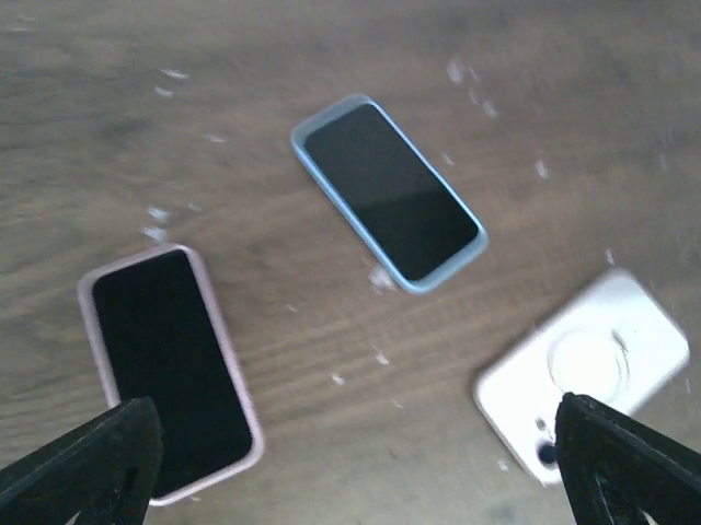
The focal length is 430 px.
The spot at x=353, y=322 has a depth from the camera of 12 inches.
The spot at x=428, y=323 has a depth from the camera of 12 inches.
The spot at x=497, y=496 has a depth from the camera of 11 inches.
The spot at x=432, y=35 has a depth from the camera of 15 inches.
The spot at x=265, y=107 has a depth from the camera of 14 inches.
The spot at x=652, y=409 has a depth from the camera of 12 inches.
